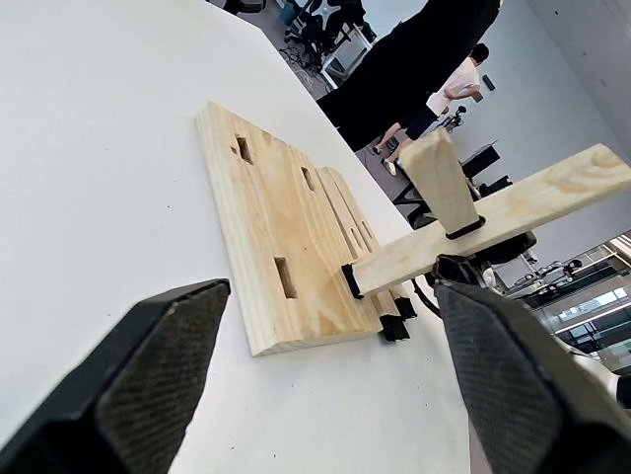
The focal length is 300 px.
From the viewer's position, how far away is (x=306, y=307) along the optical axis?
0.221 metres

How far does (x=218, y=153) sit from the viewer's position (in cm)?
25.0

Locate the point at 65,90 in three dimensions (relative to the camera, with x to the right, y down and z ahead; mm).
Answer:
(-171, -112, 195)

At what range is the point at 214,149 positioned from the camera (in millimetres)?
255

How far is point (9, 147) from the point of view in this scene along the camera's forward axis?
0.153m

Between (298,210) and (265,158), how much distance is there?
0.196ft

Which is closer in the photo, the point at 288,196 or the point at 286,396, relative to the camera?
the point at 286,396

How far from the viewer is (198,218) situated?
22.3cm

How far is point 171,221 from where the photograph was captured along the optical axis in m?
0.204

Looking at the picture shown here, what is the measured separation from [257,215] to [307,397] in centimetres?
14.0

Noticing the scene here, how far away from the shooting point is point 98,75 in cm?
22.2

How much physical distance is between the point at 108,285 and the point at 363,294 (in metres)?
0.197

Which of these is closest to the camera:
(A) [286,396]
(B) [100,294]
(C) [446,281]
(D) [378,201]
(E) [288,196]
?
(C) [446,281]

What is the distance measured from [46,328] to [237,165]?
0.166 meters

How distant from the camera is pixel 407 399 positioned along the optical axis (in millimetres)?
310

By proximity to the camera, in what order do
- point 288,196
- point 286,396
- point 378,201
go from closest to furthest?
point 286,396
point 288,196
point 378,201

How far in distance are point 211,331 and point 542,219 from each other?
23.7 cm

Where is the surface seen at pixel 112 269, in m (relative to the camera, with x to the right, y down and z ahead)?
(-0.116, 0.004, 0.162)

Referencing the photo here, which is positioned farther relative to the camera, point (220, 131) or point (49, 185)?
point (220, 131)

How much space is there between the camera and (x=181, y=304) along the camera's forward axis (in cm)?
6.9

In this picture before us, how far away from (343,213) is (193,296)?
0.295m

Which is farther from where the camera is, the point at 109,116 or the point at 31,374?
the point at 109,116

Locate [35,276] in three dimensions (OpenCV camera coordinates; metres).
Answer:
(-0.133, 0.007, 0.136)
